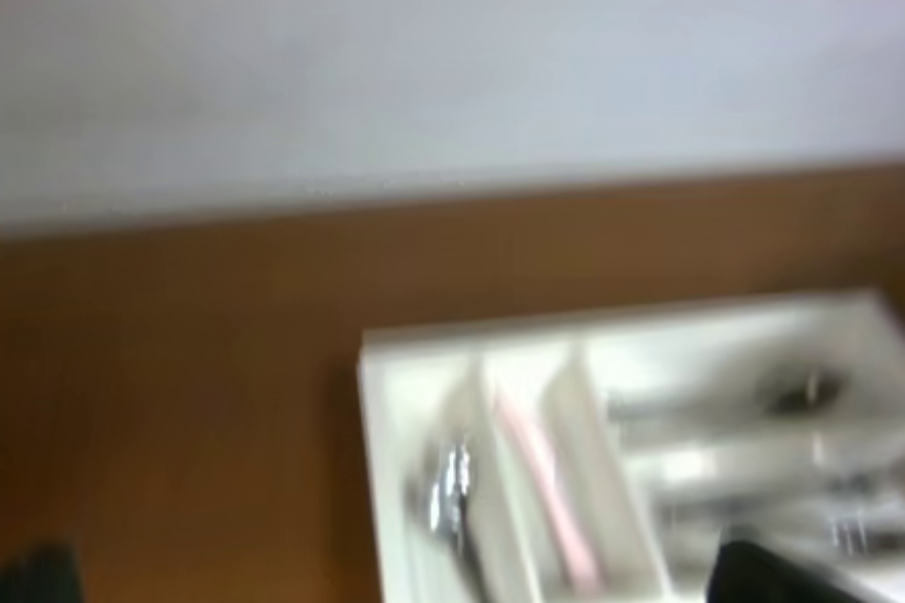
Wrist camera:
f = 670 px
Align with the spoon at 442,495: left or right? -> I'd say right.
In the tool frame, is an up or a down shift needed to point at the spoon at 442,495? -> You'd move down.
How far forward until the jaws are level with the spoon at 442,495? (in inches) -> Approx. 12.4 inches.
